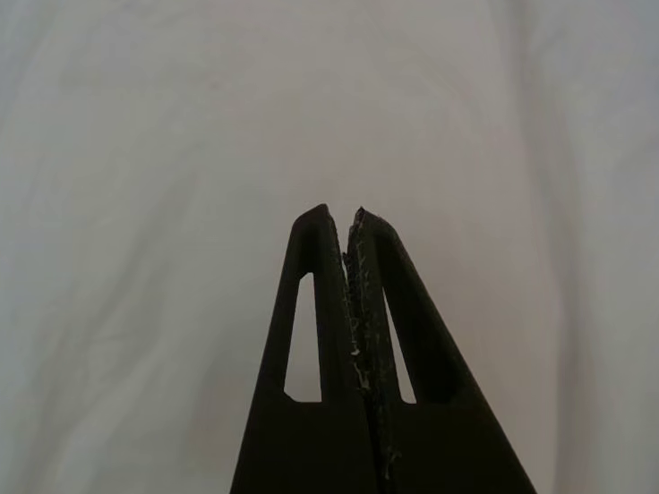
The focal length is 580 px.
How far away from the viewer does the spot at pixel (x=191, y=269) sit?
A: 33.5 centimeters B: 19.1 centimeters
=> B
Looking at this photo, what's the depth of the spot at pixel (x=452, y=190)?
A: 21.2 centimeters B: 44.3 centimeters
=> A
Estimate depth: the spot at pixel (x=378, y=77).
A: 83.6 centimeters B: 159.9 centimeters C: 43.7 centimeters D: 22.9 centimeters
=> D
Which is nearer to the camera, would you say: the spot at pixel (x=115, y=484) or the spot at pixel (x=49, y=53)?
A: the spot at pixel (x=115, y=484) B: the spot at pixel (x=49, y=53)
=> A
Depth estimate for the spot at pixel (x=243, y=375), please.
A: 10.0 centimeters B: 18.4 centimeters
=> B
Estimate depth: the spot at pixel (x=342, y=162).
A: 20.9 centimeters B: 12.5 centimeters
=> A
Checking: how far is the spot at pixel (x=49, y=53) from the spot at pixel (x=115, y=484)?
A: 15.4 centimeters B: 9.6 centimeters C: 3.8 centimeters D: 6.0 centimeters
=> A
